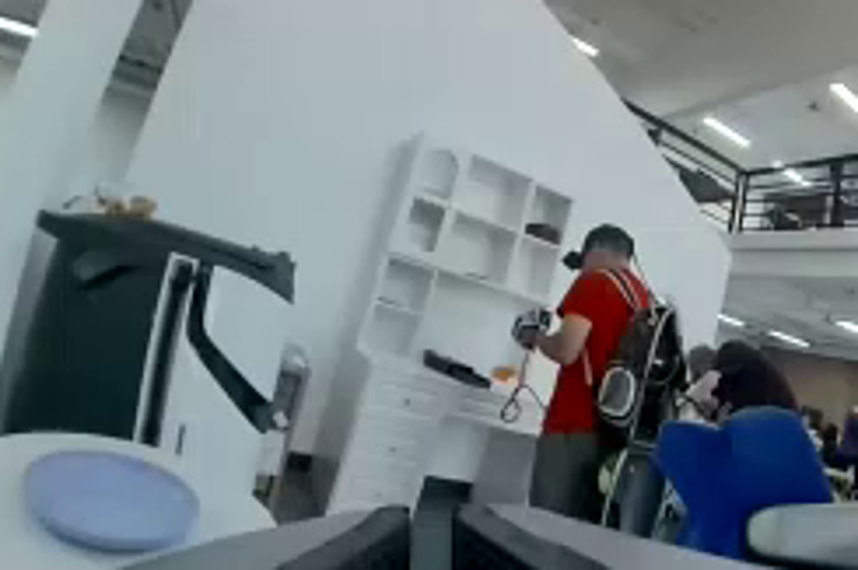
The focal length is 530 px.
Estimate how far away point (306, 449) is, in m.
2.68
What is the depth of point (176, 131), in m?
2.49
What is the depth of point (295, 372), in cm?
200.9
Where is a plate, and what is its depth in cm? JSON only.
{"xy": [85, 498], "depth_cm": 60.1}
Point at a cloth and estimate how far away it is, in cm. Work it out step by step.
Location: (590, 298)
Edges: (551, 431), (617, 272)
Span in the image = √((617 - 551)² + (431 - 272)²) = 172 px
Physical span ≈ 57.1 cm
Depth = focal length · physical span / span in the image = 530 · 57.1 / 172 = 175.9 cm
